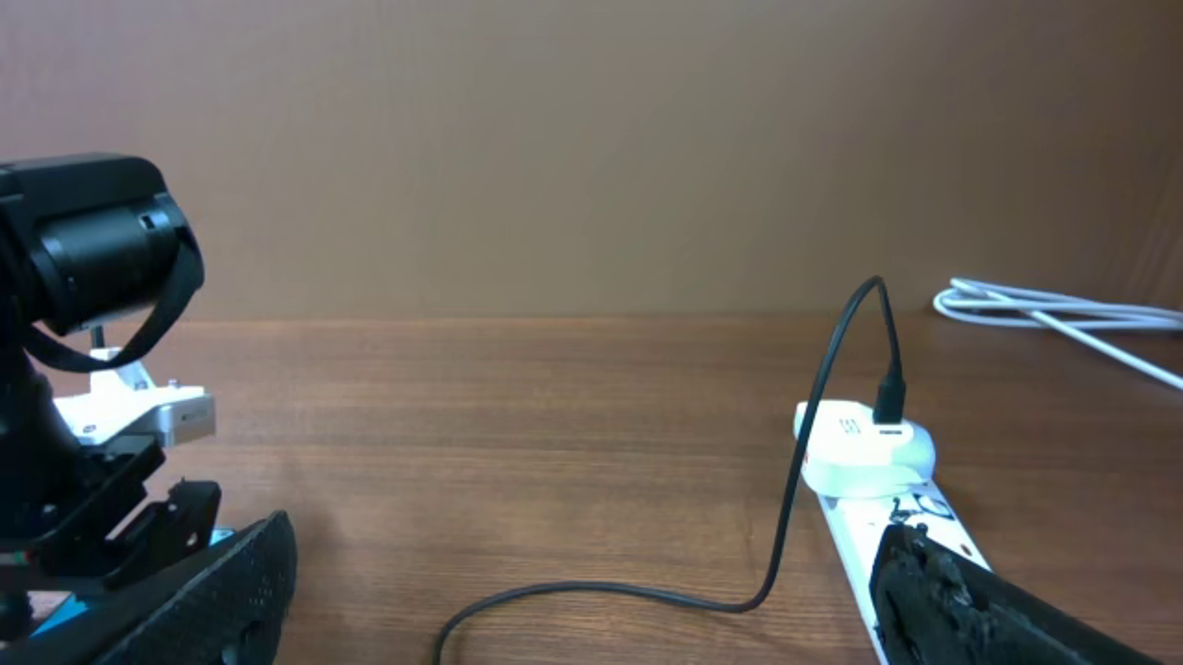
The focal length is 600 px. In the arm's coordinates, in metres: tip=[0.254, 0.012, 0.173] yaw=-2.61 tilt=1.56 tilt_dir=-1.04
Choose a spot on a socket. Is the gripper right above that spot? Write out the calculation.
Socket: pixel (886, 484)
Where the gripper would land: below the picture
Error right in the picture ≈ 0.158 m
Error up in the picture ≈ 0.190 m
Picture right, in the arm's axes = (cos(yaw), sin(yaw)) = (cos(-2.61), sin(-2.61)) = (-0.862, -0.507)
Picture up, in the arm's axes = (-sin(yaw), cos(yaw)) = (0.507, -0.862)
Move = error right * picture right + error up * picture up = 0.158 * (-0.862, -0.507) + 0.190 * (0.507, -0.862) = (-0.040, -0.244) m
New position = tip + move = (0.254, 0.012) + (-0.040, -0.244) = (0.214, -0.232) m
Distance to move = sqrt((-0.040)^2 + (-0.244)^2) = 0.247 m
Lined up (within 0.02 m)? 0.247 >= 0.02, so no
